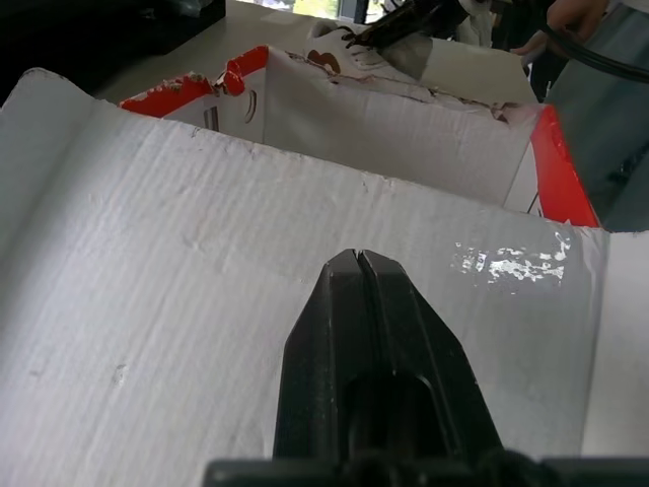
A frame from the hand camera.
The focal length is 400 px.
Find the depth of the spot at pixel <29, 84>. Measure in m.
I'd say 0.130 metres.
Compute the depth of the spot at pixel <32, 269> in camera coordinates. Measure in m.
0.128 metres from the camera.
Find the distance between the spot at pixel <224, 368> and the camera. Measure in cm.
About 11.5 centimetres from the camera.
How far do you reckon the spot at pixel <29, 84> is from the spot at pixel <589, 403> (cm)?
Roughly 19.4 centimetres in a straight line.
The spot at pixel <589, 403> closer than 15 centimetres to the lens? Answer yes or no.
Yes
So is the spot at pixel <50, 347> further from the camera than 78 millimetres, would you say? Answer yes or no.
Yes
